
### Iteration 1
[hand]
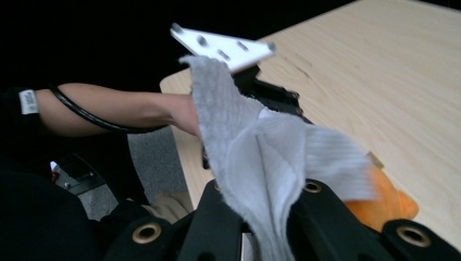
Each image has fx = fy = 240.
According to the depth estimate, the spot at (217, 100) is 9 centimetres from the camera.

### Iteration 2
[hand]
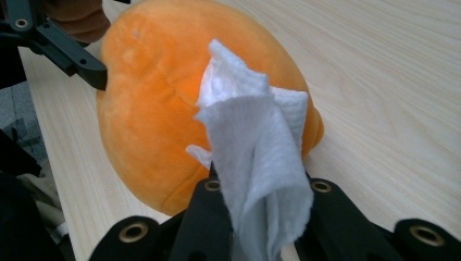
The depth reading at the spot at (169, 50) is 11 centimetres.
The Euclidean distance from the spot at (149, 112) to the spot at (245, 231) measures 8 centimetres.

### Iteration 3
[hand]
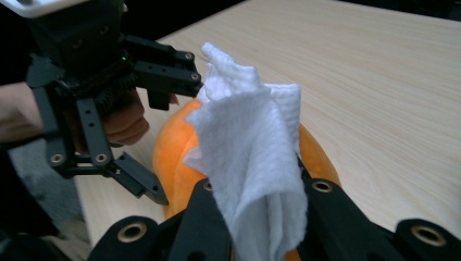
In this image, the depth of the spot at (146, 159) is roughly 29 centimetres.
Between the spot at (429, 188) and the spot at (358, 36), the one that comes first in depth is the spot at (429, 188).

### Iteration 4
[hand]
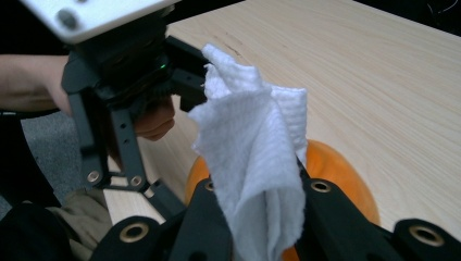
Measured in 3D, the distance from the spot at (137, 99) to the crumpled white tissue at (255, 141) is 11 centimetres.
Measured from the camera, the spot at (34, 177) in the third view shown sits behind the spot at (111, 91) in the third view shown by 109 centimetres.
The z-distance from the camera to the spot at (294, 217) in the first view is 7 centimetres.
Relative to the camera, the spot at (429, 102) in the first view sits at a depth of 33 centimetres.
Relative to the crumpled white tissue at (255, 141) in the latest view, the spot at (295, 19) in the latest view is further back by 42 centimetres.
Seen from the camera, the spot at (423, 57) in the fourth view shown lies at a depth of 37 centimetres.
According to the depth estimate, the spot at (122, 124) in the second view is 12 centimetres from the camera.
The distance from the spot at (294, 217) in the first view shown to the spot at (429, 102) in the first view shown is 37 centimetres.
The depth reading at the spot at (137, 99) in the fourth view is 15 centimetres.
